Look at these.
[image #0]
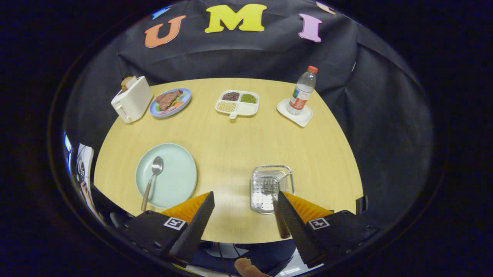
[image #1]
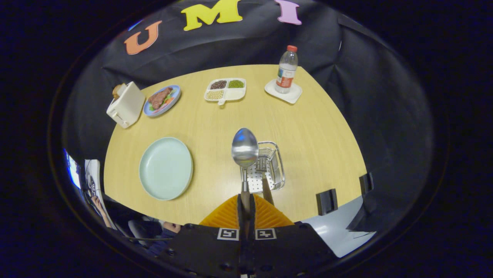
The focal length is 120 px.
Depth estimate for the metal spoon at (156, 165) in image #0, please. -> 280 mm or so.
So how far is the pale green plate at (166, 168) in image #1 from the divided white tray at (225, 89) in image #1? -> Roughly 384 mm.
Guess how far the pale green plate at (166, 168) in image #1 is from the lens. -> Its depth is about 297 mm.
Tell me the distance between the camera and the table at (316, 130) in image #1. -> Roughly 362 mm from the viewpoint.
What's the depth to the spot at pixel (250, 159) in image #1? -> Around 159 mm.
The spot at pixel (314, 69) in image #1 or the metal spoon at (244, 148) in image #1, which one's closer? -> The metal spoon at (244, 148) in image #1 is nearer the lens.
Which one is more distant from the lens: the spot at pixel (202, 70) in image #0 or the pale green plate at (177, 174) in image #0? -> The spot at pixel (202, 70) in image #0 is the farther one.
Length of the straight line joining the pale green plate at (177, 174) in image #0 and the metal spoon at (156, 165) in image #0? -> The distance is about 79 mm.
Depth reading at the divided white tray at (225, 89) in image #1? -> 440 mm.
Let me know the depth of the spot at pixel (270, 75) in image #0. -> It's roughly 689 mm from the lens.
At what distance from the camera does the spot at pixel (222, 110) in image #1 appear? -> Roughly 412 mm from the viewpoint.
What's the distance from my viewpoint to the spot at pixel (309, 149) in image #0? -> Maybe 371 mm.
